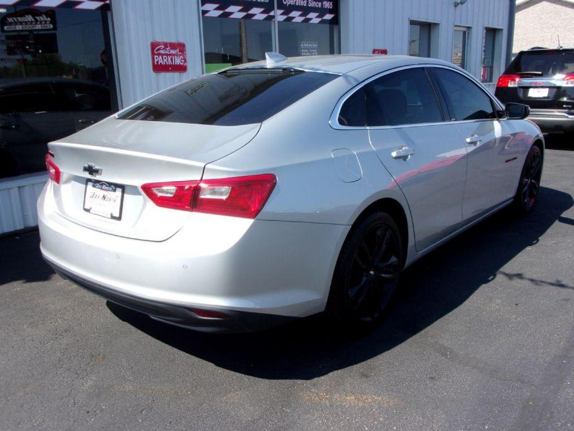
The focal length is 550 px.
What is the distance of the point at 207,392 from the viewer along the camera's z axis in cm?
280

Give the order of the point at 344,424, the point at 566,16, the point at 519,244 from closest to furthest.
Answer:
the point at 344,424, the point at 519,244, the point at 566,16

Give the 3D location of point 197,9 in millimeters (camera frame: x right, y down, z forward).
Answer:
(-1116, -2560, 6856)

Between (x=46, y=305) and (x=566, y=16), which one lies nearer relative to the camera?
(x=46, y=305)

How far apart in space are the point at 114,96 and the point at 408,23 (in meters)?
6.85

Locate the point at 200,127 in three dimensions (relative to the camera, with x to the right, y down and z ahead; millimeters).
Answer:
(-458, -464, 2910)

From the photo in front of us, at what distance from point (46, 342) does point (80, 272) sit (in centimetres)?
74

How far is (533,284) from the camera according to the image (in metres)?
4.09

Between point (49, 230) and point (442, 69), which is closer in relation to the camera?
point (49, 230)

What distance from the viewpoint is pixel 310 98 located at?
3.07m

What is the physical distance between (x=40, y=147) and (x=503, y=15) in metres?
14.1

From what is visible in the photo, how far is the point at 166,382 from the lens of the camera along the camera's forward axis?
2885 millimetres

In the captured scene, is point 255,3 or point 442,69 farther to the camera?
point 255,3

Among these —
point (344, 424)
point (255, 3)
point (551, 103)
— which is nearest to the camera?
point (344, 424)

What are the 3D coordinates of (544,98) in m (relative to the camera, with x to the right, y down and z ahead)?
(4.57, -2.08, 9.91)

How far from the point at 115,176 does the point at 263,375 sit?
4.26ft

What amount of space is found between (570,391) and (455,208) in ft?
5.22

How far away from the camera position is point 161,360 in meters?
3.09

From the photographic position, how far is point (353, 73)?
3.40 metres

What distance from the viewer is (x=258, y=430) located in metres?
2.51

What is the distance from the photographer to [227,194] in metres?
2.47

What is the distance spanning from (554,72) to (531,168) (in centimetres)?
537

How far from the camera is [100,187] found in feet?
9.36
